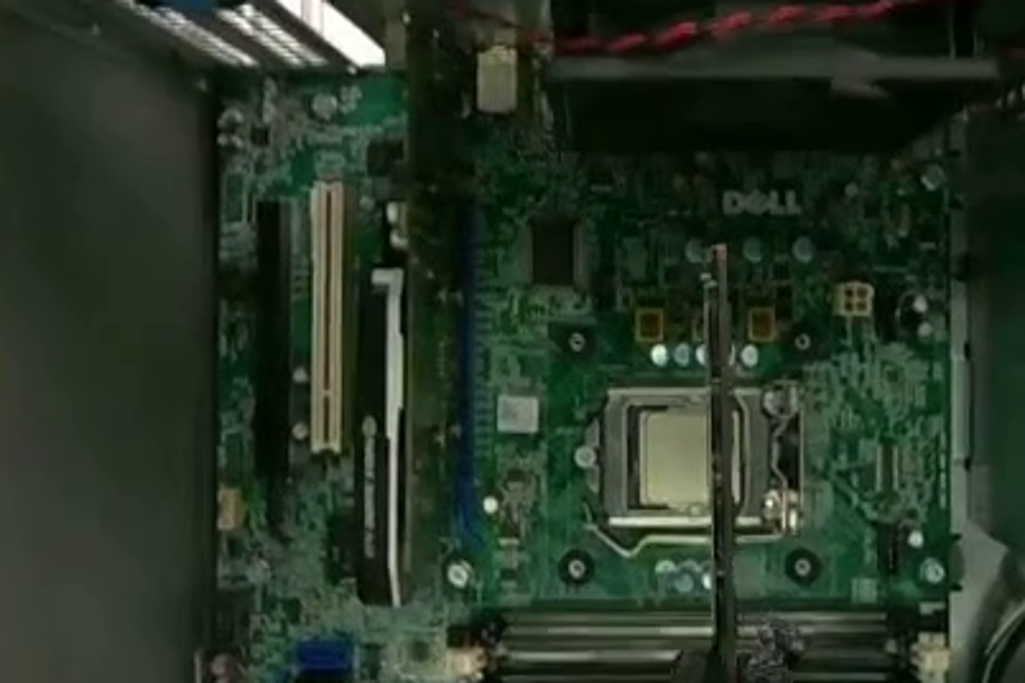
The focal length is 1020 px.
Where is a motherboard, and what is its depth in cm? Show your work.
Location: (462, 373)
Opposite edges: (221, 433), (947, 443)
Size in pixels = √((947 - 221)² + (443 - 433)²) = 726 px
Physical size ≈ 24.1 cm
Depth = focal length × physical size / size in pixels = 1020 × 24.1 / 726 = 33.9 cm
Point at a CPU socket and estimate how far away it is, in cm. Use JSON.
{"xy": [651, 480], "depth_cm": 33.1}
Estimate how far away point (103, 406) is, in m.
0.276
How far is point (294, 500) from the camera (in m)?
0.333
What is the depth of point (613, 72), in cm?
19.5
